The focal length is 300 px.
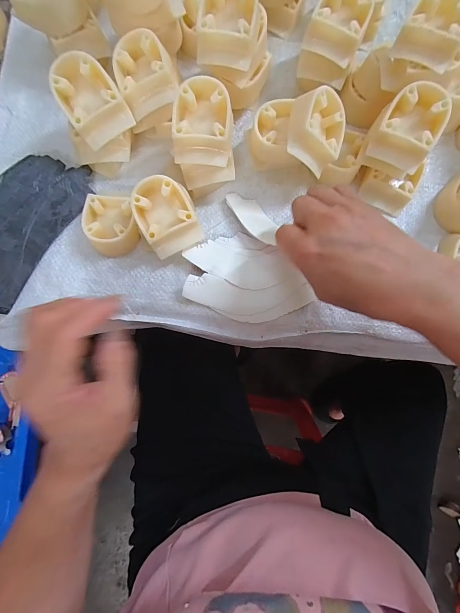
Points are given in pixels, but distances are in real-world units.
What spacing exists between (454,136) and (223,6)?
9.80 inches

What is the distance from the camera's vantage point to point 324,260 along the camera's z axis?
0.202 meters

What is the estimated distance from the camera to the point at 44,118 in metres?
0.302

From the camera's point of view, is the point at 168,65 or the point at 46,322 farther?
the point at 168,65

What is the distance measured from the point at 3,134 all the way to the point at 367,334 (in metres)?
0.398

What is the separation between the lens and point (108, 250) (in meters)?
0.270

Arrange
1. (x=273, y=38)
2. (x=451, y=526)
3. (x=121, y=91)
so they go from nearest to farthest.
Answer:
(x=121, y=91) → (x=273, y=38) → (x=451, y=526)

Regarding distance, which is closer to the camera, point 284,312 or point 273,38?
point 284,312

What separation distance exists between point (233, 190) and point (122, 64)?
5.45 inches

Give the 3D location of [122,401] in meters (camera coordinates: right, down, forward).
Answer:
(-0.069, 0.062, 0.197)

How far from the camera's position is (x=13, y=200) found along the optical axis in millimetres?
270

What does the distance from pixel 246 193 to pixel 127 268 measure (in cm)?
13.4

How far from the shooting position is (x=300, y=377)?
982 millimetres

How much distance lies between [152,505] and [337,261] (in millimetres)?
355

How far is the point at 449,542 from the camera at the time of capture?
933 millimetres

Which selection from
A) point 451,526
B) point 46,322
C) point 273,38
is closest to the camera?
point 46,322

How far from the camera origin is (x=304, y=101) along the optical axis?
0.245 metres

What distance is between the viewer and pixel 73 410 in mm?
171

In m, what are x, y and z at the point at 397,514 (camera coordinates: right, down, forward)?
(0.216, 0.267, 0.391)

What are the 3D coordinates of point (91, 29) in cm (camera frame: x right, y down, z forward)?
(-12.7, -25.4, 27.7)

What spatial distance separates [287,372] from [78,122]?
2.896 ft

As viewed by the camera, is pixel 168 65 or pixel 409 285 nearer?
pixel 409 285

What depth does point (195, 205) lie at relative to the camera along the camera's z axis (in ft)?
0.962
